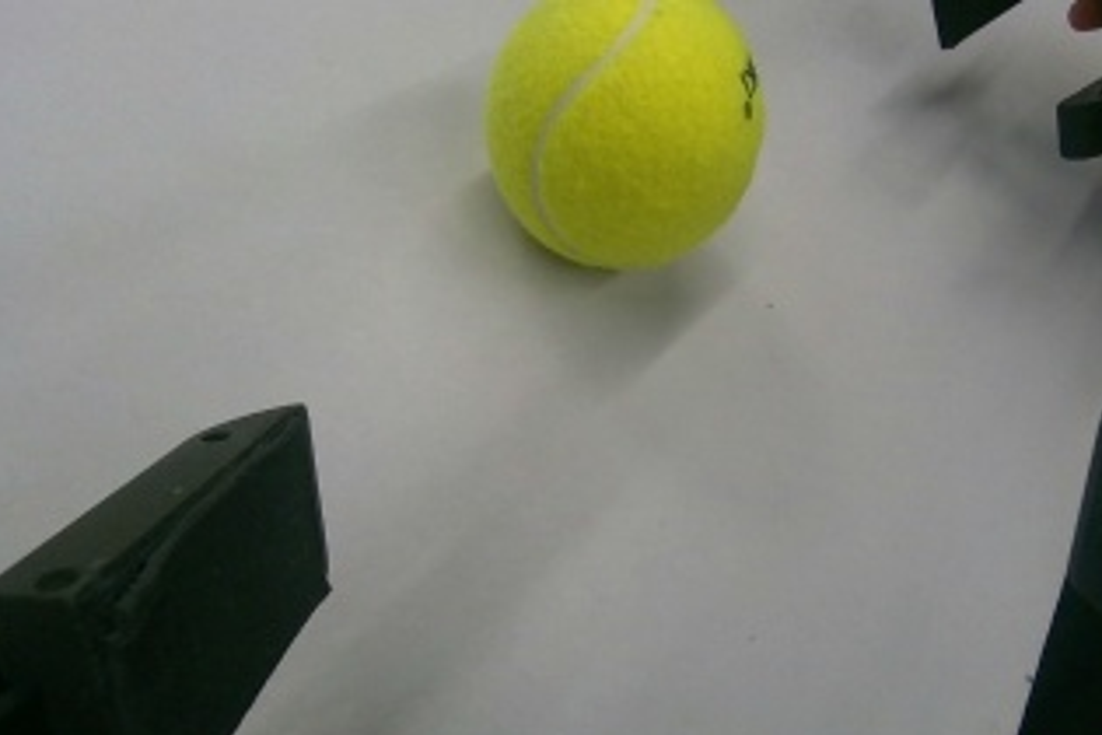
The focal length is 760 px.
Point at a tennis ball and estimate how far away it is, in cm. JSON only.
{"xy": [624, 96], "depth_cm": 15.2}
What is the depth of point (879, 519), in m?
0.20
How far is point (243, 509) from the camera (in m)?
0.08
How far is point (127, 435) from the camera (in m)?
0.14
